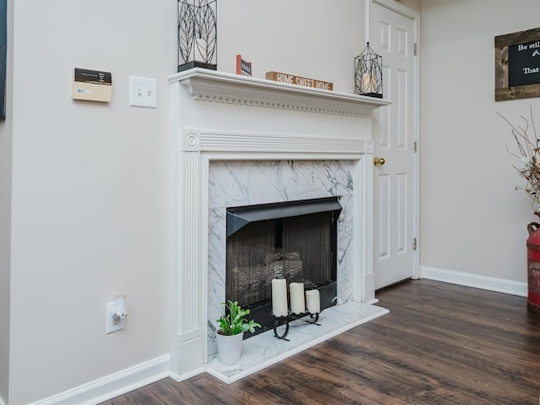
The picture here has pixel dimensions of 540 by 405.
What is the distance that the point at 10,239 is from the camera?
5.04ft

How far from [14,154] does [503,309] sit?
114 inches

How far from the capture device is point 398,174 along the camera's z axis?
353cm

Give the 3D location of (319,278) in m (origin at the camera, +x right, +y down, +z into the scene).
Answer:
(0.31, 0.48, 2.83)

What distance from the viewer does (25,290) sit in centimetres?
157

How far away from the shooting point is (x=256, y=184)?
233 cm

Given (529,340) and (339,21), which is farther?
(339,21)

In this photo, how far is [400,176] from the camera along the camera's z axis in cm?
355

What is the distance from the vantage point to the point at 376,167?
10.9ft

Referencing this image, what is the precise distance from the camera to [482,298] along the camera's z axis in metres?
3.17

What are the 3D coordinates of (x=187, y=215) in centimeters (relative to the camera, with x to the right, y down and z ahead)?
(-36, 6, 195)

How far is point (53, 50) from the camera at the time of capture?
160cm

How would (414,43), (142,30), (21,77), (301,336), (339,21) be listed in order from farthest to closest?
1. (414,43)
2. (339,21)
3. (301,336)
4. (142,30)
5. (21,77)

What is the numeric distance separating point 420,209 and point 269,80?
6.92ft

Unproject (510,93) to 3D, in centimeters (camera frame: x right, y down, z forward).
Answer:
(172, -78, 327)

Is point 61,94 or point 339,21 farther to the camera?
point 339,21

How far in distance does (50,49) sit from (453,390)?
2039 millimetres

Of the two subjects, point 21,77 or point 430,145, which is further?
point 430,145

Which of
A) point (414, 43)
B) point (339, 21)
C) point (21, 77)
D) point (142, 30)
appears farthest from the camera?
point (414, 43)

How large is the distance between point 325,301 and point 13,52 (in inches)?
82.7

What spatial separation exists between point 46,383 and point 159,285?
554mm

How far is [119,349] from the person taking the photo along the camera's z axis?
6.01 ft

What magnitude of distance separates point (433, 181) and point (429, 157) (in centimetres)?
20
